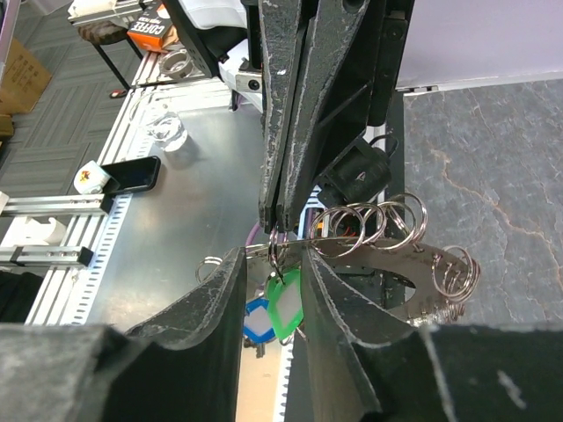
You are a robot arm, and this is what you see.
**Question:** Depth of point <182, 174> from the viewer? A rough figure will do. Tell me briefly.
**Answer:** 72 centimetres.

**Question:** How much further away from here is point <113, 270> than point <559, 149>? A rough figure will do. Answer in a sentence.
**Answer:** My estimate is 11 centimetres.

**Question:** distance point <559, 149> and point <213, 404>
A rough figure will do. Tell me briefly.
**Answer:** About 64 centimetres.

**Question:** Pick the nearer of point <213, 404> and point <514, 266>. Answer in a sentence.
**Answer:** It looks like point <213, 404> is nearer.

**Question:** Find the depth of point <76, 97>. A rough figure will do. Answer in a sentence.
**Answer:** It's roughly 247 centimetres from the lens.

